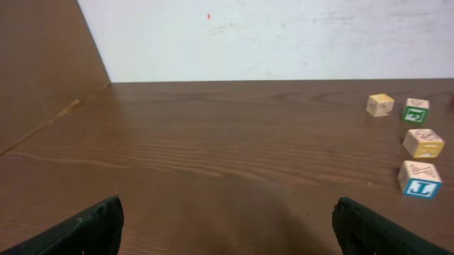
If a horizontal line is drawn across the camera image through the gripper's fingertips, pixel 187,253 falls below it.
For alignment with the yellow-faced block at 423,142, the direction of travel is right.
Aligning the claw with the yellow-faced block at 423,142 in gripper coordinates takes 10.4 in to the right and 3.2 in down.
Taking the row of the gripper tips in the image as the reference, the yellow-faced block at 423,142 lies above it.
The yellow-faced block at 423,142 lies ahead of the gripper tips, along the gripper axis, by 7.8 in.
